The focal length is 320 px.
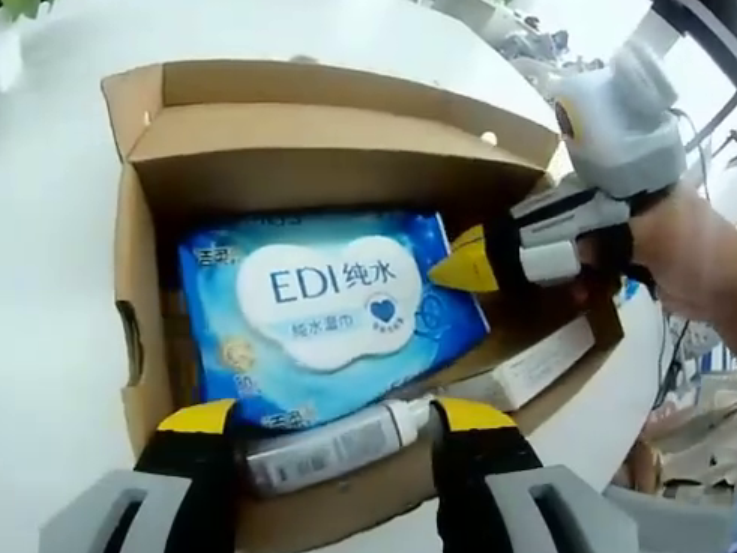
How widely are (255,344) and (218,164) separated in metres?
0.084

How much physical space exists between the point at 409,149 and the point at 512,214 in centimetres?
8.4

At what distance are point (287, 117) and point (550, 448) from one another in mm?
349

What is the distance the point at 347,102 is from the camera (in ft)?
0.896

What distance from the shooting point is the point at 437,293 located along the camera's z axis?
19.6cm

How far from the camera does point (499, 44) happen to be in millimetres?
2947

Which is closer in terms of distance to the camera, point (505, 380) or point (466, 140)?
point (505, 380)

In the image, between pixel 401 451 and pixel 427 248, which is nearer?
pixel 401 451

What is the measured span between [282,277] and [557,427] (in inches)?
11.04

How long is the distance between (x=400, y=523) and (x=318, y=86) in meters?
0.353

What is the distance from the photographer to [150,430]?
7.3cm

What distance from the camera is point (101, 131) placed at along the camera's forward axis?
184mm

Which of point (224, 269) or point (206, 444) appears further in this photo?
point (224, 269)

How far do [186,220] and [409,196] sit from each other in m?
0.134

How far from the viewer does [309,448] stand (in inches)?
5.31

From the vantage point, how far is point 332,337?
0.158m

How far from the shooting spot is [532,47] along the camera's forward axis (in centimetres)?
276.8

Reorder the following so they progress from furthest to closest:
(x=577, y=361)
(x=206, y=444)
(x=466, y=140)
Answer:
(x=466, y=140) > (x=577, y=361) > (x=206, y=444)

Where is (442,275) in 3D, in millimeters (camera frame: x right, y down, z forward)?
(46, 0, 194)

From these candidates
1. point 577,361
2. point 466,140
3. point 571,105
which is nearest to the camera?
point 571,105

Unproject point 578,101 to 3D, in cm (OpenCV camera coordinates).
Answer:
(11.0, -8.6, 11.7)

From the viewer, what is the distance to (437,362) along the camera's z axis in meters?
0.182

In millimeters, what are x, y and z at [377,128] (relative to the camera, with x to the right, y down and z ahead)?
(8, -103, 206)
